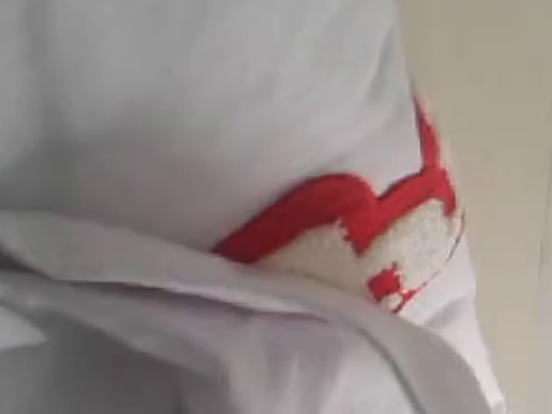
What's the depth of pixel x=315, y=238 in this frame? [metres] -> 0.179 m
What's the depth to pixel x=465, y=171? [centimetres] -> 38.3 cm
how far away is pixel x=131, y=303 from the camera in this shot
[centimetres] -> 14.0 cm
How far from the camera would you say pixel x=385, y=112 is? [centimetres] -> 17.7 cm
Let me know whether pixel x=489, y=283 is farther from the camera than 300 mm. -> Yes
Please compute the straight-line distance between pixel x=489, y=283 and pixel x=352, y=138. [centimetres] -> 35.7 cm
